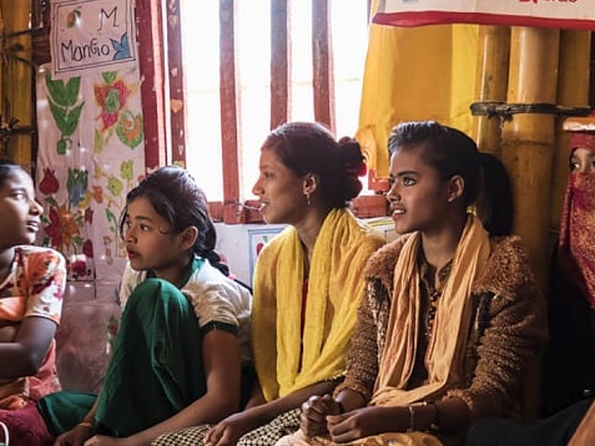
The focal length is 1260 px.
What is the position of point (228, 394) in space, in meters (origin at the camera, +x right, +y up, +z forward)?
(-0.23, -0.58, 4.25)

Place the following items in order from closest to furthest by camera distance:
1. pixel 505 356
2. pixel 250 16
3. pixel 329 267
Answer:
pixel 505 356
pixel 329 267
pixel 250 16

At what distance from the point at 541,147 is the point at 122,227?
1.63 meters

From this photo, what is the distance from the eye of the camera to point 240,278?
5.14 m

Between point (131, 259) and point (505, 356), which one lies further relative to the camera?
point (131, 259)

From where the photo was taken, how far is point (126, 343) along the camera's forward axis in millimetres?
4298

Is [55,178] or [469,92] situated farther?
[55,178]

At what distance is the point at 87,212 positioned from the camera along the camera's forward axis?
566 cm

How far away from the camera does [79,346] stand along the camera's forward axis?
5.49 meters

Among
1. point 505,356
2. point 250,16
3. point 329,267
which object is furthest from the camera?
point 250,16

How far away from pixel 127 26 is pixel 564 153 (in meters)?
2.19

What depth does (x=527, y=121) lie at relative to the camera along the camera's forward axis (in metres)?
3.97

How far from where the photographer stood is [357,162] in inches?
169

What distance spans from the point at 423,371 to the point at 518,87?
0.98 m

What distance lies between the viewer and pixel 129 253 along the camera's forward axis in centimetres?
450

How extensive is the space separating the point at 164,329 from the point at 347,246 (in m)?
0.68

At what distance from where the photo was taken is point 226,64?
16.5 feet

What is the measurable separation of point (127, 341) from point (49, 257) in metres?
0.74

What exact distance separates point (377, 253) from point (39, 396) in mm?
1561

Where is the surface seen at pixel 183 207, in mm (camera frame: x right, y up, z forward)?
(-399, 54, 4475)

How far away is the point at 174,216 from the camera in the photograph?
4.44 metres

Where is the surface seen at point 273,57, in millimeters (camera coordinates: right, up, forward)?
(-90, 634, 4885)

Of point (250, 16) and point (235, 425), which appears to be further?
point (250, 16)
